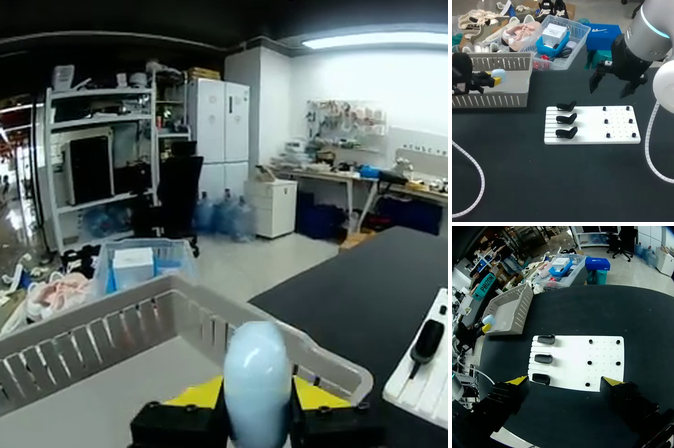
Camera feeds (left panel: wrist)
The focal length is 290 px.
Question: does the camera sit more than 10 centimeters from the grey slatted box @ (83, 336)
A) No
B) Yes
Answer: B)

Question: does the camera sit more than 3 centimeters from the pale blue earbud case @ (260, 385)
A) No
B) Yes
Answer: B)

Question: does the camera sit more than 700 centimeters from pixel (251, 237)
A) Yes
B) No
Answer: B)

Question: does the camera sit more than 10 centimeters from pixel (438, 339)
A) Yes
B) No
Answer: A)

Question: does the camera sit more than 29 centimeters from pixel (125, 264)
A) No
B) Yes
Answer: B)

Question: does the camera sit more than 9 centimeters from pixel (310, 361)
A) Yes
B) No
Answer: A)

